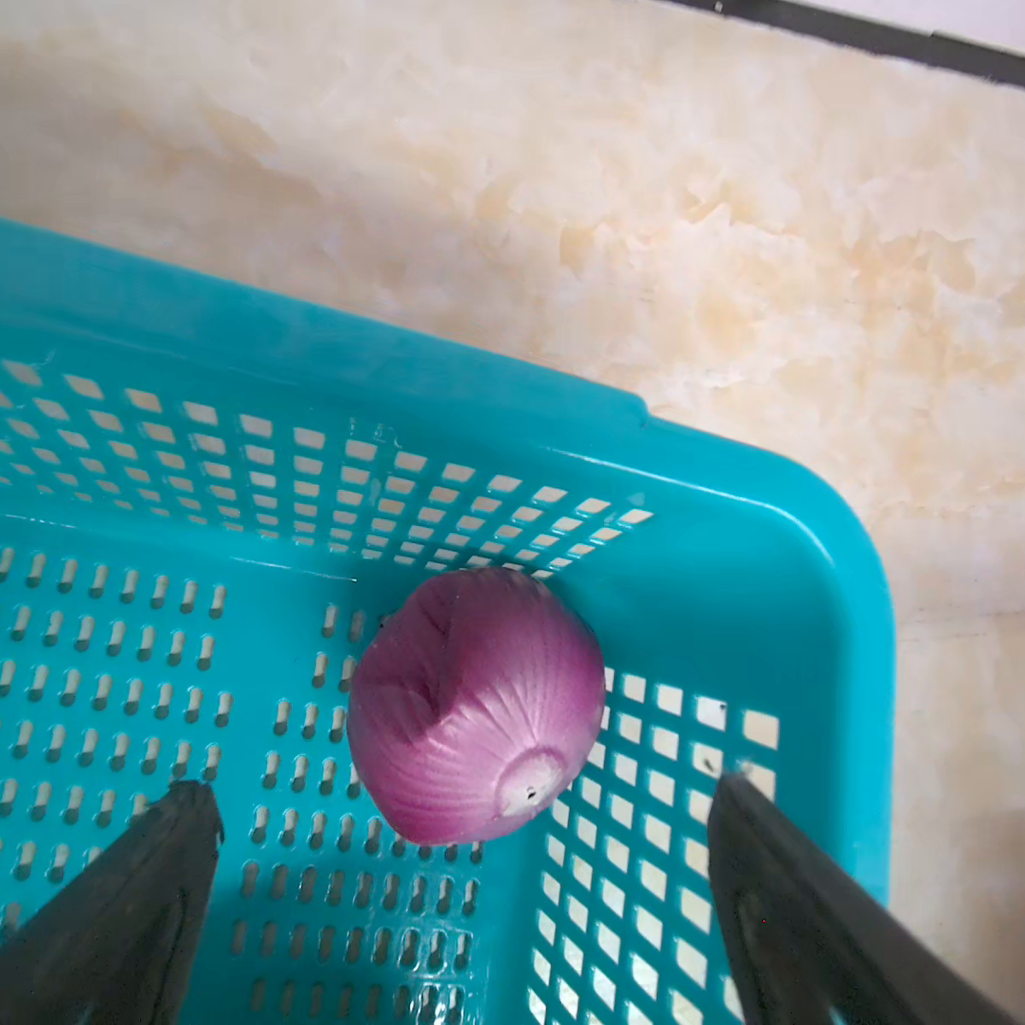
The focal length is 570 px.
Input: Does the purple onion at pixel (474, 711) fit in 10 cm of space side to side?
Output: yes
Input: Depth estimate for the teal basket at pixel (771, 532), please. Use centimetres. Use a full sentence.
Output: The distance between the lens and the teal basket at pixel (771, 532) is 12.2 cm.
